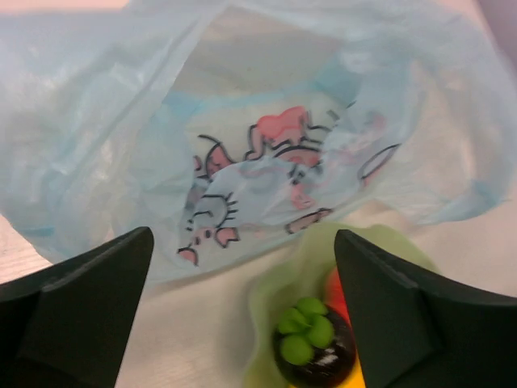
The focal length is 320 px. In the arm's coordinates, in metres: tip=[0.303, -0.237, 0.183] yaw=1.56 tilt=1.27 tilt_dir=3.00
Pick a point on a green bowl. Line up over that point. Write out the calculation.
Green bowl: pixel (296, 278)
Going straight down, the gripper lands at: (196, 267)
Error right in the picture ~ 0.092 m
Error up in the picture ~ -0.003 m
Picture right, in the arm's axes = (cos(yaw), sin(yaw)) = (cos(1.56), sin(1.56)) = (0.011, 1.000)
Picture up, in the arm's axes = (-sin(yaw), cos(yaw)) = (-1.000, 0.011)
Move = error right * picture right + error up * picture up = 0.092 * (0.011, 1.000) + (-0.003) * (-1.000, 0.011) = (0.004, 0.092) m
Goal = tip + move = (0.303, -0.237) + (0.004, 0.092) = (0.307, -0.145) m
Length of the move = sqrt(0.004**2 + 0.092**2) = 0.092 m
Lined up before moving (within 0.02 m)? 0.092 >= 0.02, so no
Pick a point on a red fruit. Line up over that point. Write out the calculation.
Red fruit: pixel (334, 298)
Going straight down, the gripper lands at: (196, 267)
Error right in the picture ~ 0.126 m
Error up in the picture ~ -0.021 m
Picture right, in the arm's axes = (cos(yaw), sin(yaw)) = (cos(1.56), sin(1.56)) = (0.011, 1.000)
Picture up, in the arm's axes = (-sin(yaw), cos(yaw)) = (-1.000, 0.011)
Move = error right * picture right + error up * picture up = 0.126 * (0.011, 1.000) + (-0.021) * (-1.000, 0.011) = (0.022, 0.126) m
Goal = tip + move = (0.303, -0.237) + (0.022, 0.126) = (0.325, -0.111) m
Length of the move = sqrt(0.022**2 + 0.126**2) = 0.128 m
Lined up before moving (within 0.02 m)? 0.128 >= 0.02, so no
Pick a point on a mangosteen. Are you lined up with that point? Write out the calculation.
Mangosteen: pixel (313, 339)
Going straight down, the gripper lands at: (196, 267)
Error right in the picture ~ 0.080 m
Error up in the picture ~ -0.051 m
Picture right, in the arm's axes = (cos(yaw), sin(yaw)) = (cos(1.56), sin(1.56)) = (0.011, 1.000)
Picture up, in the arm's axes = (-sin(yaw), cos(yaw)) = (-1.000, 0.011)
Move = error right * picture right + error up * picture up = 0.080 * (0.011, 1.000) + (-0.051) * (-1.000, 0.011) = (0.052, 0.079) m
Goal = tip + move = (0.303, -0.237) + (0.052, 0.079) = (0.355, -0.158) m
Length of the move = sqrt(0.052**2 + 0.079**2) = 0.095 m
Lined up (within 0.02 m)? 0.095 >= 0.02, so no
